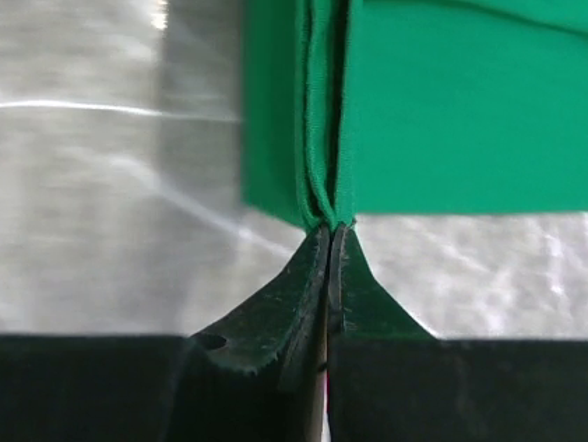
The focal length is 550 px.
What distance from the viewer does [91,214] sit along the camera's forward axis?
200 millimetres

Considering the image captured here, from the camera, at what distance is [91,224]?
0.660 ft

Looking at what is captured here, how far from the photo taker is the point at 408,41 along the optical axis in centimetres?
23.1

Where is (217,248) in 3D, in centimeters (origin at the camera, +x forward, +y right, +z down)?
(22.3, -3.0, 1.0)

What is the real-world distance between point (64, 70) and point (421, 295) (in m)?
0.186

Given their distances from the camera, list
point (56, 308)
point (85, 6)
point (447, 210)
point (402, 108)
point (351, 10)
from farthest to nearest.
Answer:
point (447, 210) > point (402, 108) > point (56, 308) > point (85, 6) > point (351, 10)

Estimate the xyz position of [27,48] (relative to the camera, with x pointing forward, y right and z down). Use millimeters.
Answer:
(180, -85, -55)

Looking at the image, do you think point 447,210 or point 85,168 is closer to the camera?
point 85,168

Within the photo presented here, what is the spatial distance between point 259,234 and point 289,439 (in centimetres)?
16.5

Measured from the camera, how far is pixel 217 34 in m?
0.202

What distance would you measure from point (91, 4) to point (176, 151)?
5.7 cm

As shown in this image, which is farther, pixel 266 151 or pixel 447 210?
pixel 447 210

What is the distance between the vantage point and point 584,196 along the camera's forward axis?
11.98 inches

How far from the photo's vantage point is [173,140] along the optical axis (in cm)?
20.6

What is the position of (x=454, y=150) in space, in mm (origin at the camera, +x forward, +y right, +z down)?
(256, 77, -34)

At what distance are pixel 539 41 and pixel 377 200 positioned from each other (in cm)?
12.0

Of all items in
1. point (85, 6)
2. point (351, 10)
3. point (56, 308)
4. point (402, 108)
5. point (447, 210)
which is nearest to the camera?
point (351, 10)

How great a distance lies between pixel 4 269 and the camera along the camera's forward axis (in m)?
0.194

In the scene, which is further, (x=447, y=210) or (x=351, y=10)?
(x=447, y=210)

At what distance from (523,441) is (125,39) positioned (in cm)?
19.1

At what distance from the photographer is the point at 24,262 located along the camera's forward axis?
19.5cm

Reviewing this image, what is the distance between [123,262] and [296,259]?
0.108 meters

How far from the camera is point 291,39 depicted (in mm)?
167
